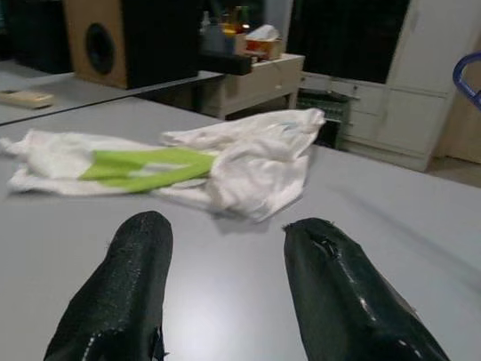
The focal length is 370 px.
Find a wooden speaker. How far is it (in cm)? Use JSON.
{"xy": [132, 40], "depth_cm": 79.9}
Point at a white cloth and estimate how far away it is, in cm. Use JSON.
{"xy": [259, 172], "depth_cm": 42.9}
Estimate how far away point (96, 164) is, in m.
0.467
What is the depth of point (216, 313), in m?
0.271
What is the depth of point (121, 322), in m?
0.060
